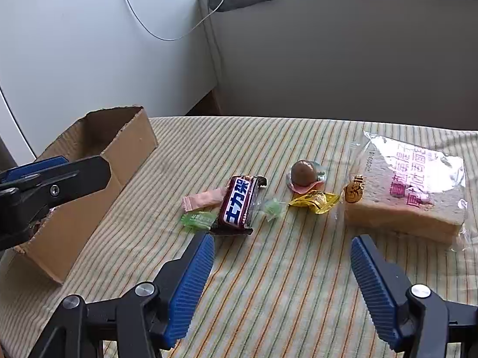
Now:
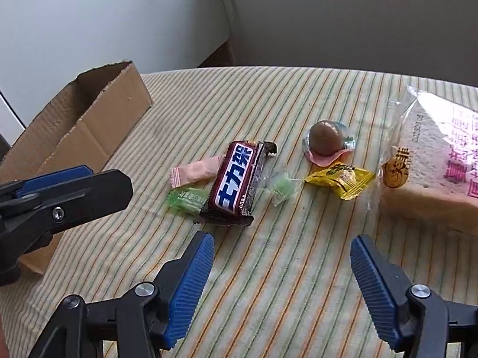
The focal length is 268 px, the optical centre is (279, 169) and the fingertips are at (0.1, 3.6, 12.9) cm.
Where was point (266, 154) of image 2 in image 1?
[258, 186]
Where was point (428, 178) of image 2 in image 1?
[378, 196]
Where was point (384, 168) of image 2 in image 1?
[345, 190]
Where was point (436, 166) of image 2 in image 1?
[384, 187]
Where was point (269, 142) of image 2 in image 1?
[261, 177]
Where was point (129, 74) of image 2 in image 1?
[141, 118]
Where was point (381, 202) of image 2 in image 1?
[345, 216]
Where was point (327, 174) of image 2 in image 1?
[305, 198]
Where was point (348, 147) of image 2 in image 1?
[321, 179]
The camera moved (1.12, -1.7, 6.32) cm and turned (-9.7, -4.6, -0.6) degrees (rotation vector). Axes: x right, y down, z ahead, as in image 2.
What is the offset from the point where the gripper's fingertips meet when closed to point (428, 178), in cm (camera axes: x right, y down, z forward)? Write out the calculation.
Same point in image 1: (378, 196)
Lens distortion: significant, but it mostly cancels in the depth
Corrected for the turn = (378, 196) rotated by (9.7, 4.6, 0.6) degrees = (403, 152)
Disparity in y = 152 - 178 = -26 px
Pixels from centre = 152 - 169 = -17 px
Depth = (focal length * move down - pixels from centre * move ahead) / disparity = (268 * (-1.7) - (-17) * 6.32) / (-26) = (-455.6 - (-107.44)) / (-26) = -348.16 / (-26) = 13.4 cm
Right of the camera ≈ 8.4 cm
Down from the camera ≈ 0.5 cm
Offset = (right, down, depth) - fingertips = (8.4, 0.5, 13.4) - (0.1, 3.6, 12.9) = (8.3, -3.1, 0.5) cm
Between the fingers? no
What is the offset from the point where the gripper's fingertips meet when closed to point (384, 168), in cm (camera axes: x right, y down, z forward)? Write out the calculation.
Same point in image 1: (345, 190)
Lens distortion: small
Corrected for the turn = (345, 190) rotated by (9.7, 4.6, 0.6) degrees = (368, 145)
Disparity in y = 145 - 168 = -23 px
Pixels from centre = 145 - 169 = -24 px
Depth = (focal length * move down - pixels from centre * move ahead) / disparity = (268 * (-1.7) - (-24) * 6.32) / (-23) = (-455.6 - (-151.68)) / (-23) = -303.92 / (-23) = 13.2 cm
Right of the camera ≈ 5.4 cm
Down from the camera ≈ 0.0 cm
Offset = (right, down, depth) - fingertips = (5.4, 0.0, 13.2) - (0.1, 3.6, 12.9) = (5.3, -3.6, 0.3) cm
Between the fingers? no
